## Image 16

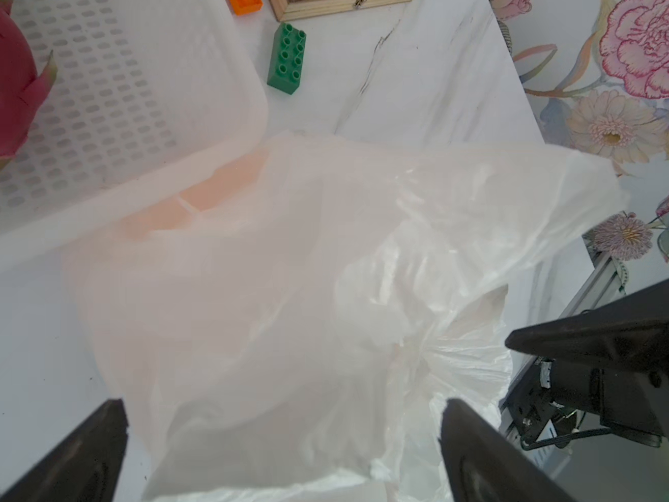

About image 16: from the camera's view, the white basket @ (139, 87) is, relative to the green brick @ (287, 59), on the left.
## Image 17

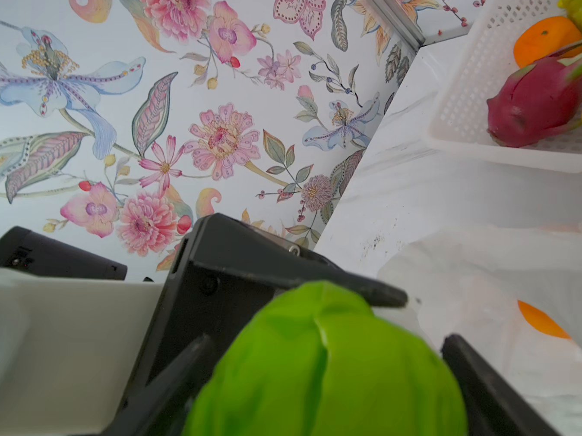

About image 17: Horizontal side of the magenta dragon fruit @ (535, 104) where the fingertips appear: left
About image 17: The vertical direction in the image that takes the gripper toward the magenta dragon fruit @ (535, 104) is up.
